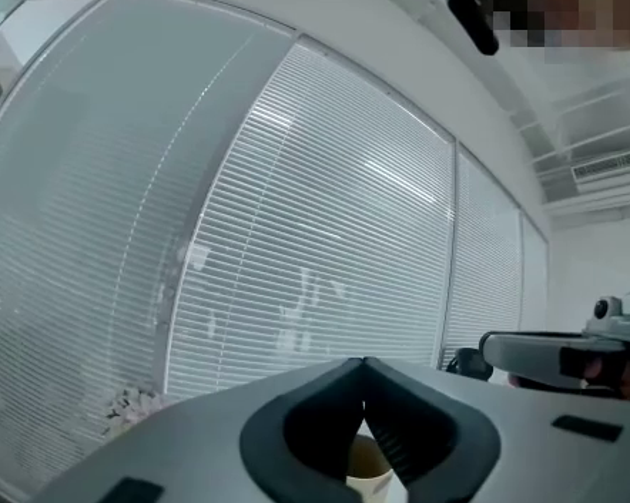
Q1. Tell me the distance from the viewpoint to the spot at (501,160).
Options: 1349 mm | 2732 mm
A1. 1349 mm

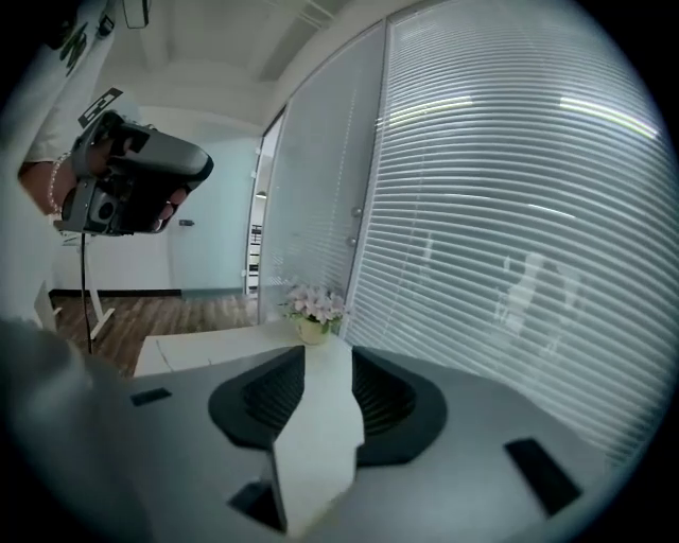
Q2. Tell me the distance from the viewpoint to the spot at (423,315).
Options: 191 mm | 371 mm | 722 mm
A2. 371 mm

